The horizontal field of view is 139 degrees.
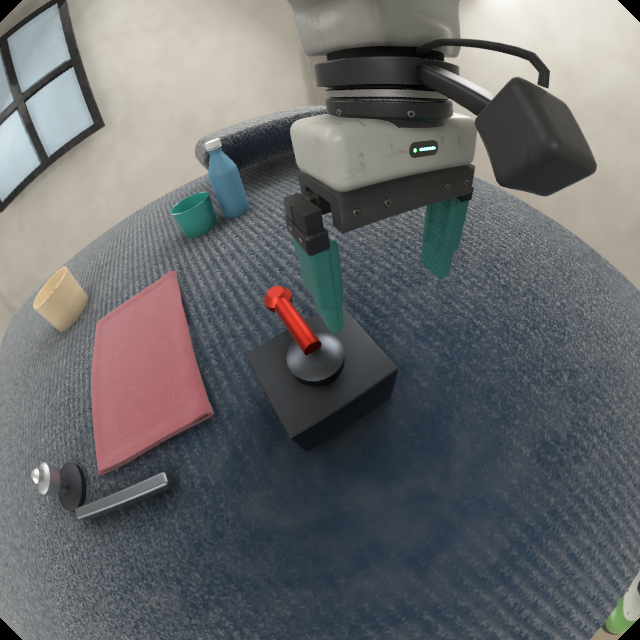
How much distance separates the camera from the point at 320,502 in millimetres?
196

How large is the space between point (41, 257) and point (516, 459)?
2.893 meters

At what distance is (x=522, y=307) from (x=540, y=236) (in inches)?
9.18

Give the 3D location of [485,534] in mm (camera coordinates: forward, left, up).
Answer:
(147, -149, -193)

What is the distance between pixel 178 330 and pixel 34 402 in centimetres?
43.4

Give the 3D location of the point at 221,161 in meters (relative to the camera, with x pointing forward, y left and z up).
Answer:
(0.435, 0.197, 0.316)

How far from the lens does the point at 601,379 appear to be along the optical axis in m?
0.196

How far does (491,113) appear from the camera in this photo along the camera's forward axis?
0.139 ft

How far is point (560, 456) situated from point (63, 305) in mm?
863

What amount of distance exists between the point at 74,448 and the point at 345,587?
40.6 cm

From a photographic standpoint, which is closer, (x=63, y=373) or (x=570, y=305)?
(x=570, y=305)

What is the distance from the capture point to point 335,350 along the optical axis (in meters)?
0.201

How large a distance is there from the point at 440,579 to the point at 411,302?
0.311 m

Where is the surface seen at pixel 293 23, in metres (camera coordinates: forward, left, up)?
(1.149, 0.217, 2.426)

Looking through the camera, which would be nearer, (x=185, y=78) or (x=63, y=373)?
(x=63, y=373)

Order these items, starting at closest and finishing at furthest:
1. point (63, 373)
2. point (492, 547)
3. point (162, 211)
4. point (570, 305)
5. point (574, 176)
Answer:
point (574, 176)
point (492, 547)
point (570, 305)
point (63, 373)
point (162, 211)

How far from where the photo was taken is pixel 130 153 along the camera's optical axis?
134.5 cm

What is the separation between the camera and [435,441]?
214 mm

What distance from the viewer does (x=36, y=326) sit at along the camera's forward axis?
0.463 meters

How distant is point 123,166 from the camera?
1377 mm

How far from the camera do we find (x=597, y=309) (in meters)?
0.256

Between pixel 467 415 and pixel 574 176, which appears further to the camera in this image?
pixel 467 415

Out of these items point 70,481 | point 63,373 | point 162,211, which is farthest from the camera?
point 162,211
